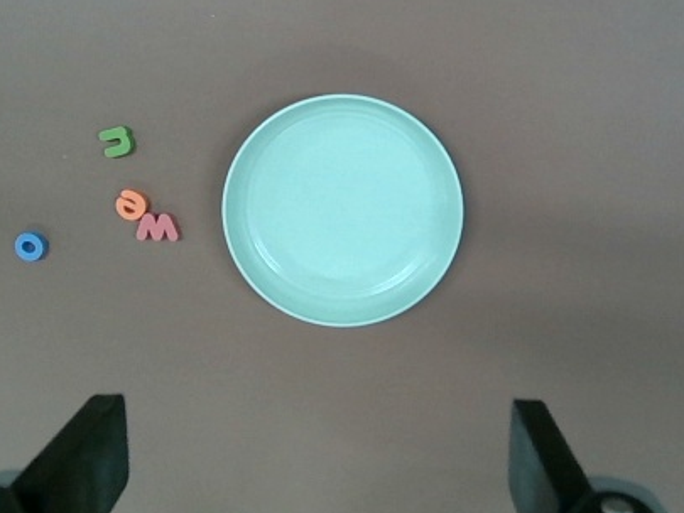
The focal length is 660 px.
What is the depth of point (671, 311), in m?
0.585
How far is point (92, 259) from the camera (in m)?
0.575
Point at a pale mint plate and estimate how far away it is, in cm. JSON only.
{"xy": [342, 211], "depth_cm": 56.2}
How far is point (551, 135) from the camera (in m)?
0.554
